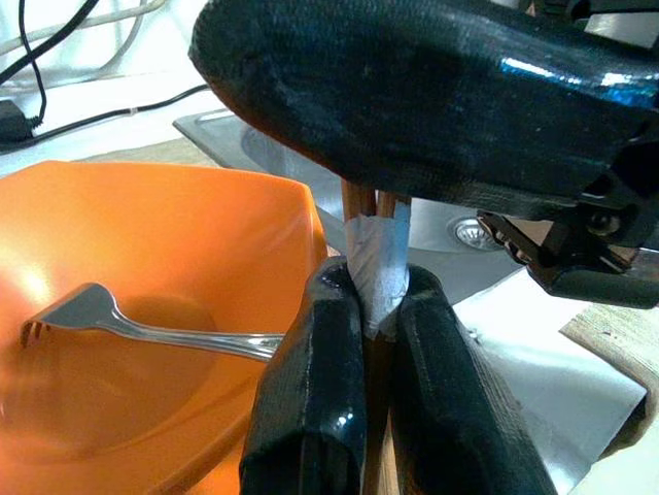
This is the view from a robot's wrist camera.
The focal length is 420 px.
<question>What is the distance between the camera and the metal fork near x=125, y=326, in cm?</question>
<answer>Roughly 19.0 centimeters.</answer>
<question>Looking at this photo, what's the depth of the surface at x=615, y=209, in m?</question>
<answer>0.077 meters or so.</answer>
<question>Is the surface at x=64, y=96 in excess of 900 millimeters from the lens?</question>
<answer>no</answer>
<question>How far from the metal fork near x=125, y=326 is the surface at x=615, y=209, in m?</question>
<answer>Roughly 0.191 meters in a straight line.</answer>
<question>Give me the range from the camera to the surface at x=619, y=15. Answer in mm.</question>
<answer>It's about 69 millimeters away.</answer>
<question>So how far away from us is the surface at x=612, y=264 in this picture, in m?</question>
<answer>0.085 meters or so.</answer>
